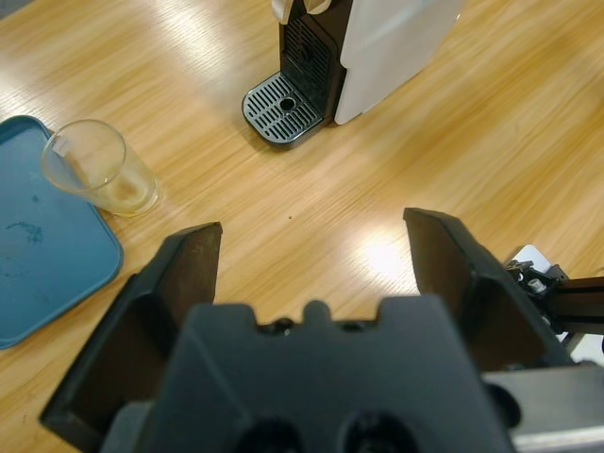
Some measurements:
1. Tell me how wide the drip tray at <277, 110> is. Answer in centimetres.
8.2 cm
2. Of the coffee machine and the drip tray at <277, 110>, which one is farther from the camera?
the drip tray
3. Depth to the blue tray at <59, 249>, please. Answer in centimetres.
30.7 cm
